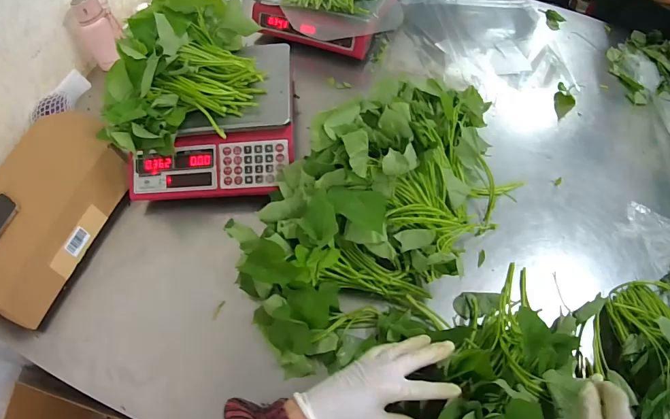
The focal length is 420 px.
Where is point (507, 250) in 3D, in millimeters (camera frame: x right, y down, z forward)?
(300, 72, 680)

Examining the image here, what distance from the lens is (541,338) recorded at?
0.44 meters

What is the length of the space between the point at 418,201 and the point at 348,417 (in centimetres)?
37.1

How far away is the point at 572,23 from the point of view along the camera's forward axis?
1.03m

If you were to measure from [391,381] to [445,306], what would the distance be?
284 millimetres

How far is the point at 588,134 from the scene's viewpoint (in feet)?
2.73

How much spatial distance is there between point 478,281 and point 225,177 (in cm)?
45.9

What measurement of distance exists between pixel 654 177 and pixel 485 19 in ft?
1.99

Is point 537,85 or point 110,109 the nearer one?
point 110,109

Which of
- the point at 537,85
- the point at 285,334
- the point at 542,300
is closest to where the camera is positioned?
the point at 285,334

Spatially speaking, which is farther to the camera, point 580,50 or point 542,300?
point 580,50

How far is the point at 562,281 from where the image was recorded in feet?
2.14

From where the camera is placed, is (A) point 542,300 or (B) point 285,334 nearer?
(B) point 285,334

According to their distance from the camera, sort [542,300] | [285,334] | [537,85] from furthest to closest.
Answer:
1. [537,85]
2. [542,300]
3. [285,334]

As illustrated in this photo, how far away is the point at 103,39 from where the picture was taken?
0.88 meters

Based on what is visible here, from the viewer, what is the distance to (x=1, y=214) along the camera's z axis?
23.53 inches

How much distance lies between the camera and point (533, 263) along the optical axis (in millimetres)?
673

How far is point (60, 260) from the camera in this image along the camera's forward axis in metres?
0.61

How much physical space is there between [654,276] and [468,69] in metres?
0.62

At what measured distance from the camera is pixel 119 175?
0.70m

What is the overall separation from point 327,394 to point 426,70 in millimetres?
766

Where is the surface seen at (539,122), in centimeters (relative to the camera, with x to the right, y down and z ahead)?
(46.7, -18.9, 84.8)

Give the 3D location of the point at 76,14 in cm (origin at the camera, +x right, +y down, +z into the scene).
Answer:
(-61.6, -47.7, 79.0)
